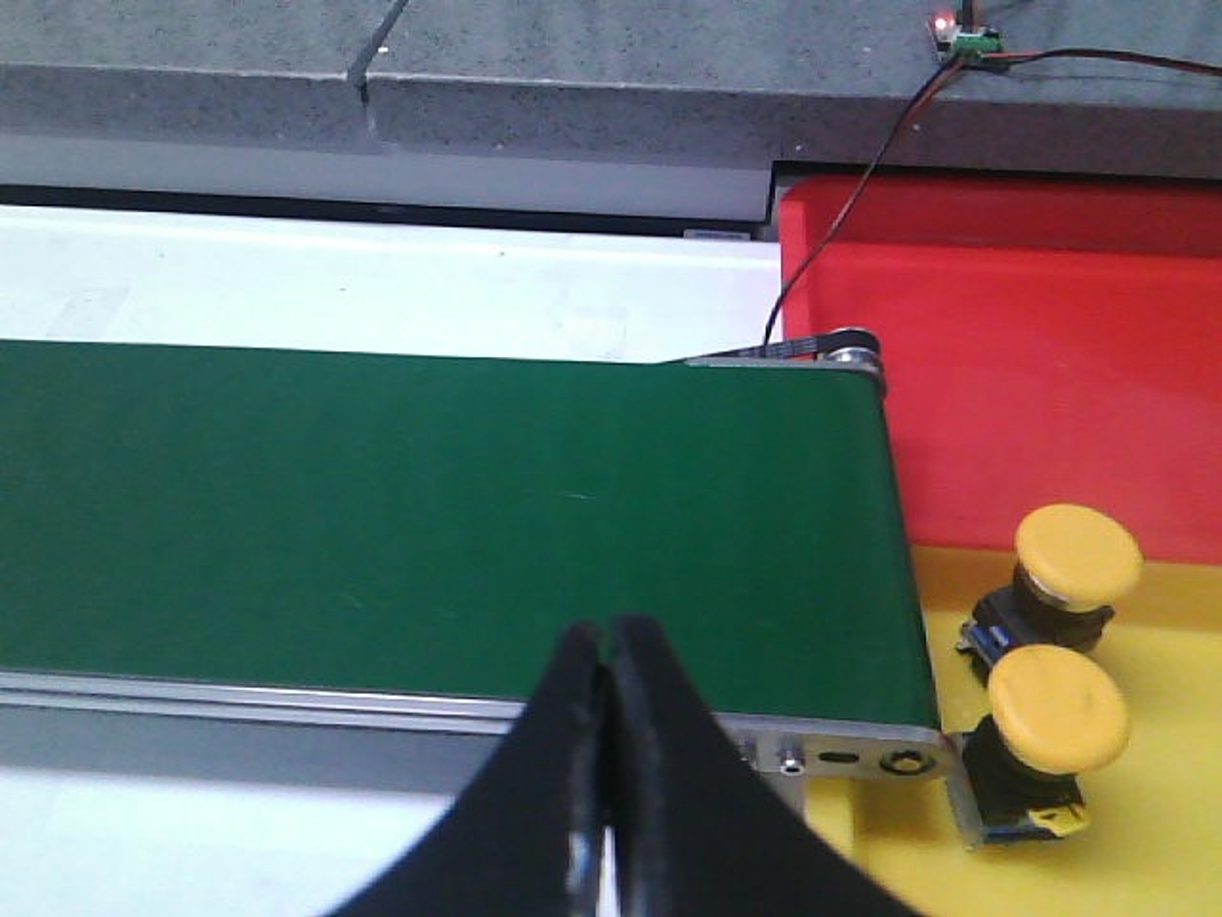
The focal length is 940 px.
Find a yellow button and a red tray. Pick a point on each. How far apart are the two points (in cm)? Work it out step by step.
Yellow button: at (1058, 707), depth ≈ 26.5 cm
Red tray: at (1045, 314), depth ≈ 49.4 cm
Gap in the image plane ≈ 17.3 cm
Depth gap = 49.4 - 26.5 = 22.9 cm
Straight-line distance = √(gap in the image plane² + depth gap²) = √(17.3² + 22.9²) = 28.7 cm
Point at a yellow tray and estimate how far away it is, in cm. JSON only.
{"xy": [1148, 854], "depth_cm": 30.9}
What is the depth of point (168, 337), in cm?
49.4
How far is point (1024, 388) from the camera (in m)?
0.457
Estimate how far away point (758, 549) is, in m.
0.315
